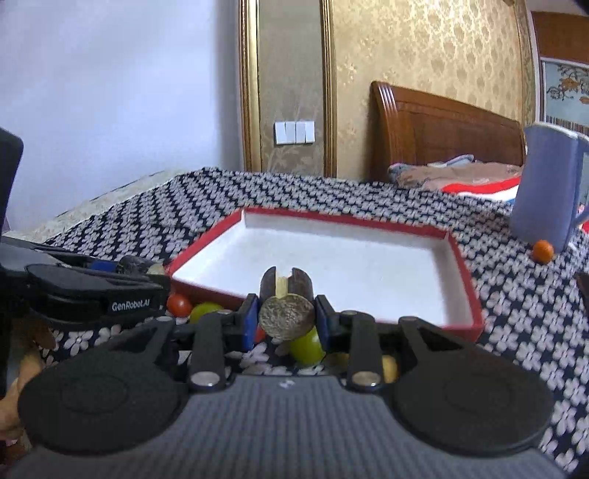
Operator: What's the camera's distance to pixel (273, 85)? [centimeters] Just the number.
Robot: 99.0
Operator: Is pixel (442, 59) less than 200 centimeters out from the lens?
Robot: Yes.
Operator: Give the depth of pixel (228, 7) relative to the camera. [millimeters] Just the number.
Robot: 852
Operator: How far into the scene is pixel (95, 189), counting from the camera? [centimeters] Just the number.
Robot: 86.5
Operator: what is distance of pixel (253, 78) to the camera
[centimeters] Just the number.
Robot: 93.6
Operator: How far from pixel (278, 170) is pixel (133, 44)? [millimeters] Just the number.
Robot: 824
